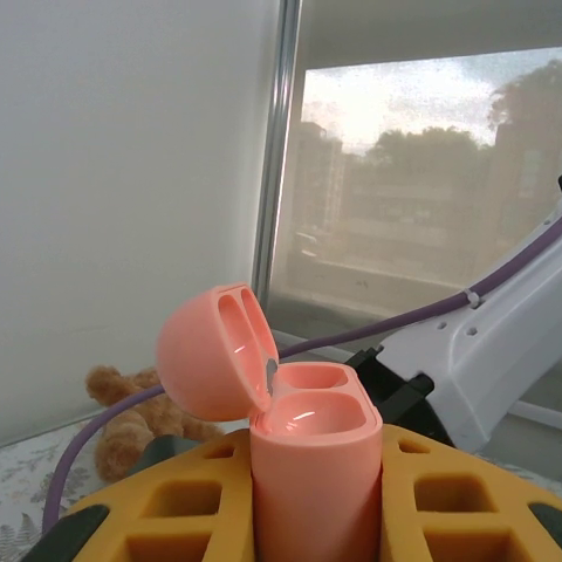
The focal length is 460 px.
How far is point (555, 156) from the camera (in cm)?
76.0
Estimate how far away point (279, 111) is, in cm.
99.4
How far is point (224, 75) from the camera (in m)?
0.891
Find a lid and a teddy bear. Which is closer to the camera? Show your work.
Lid: at (217, 351), depth ~ 6.6 cm
Teddy bear: at (157, 416), depth ~ 59.6 cm
Compare the depths: 6.6 < 59.6
Closer to the camera: lid
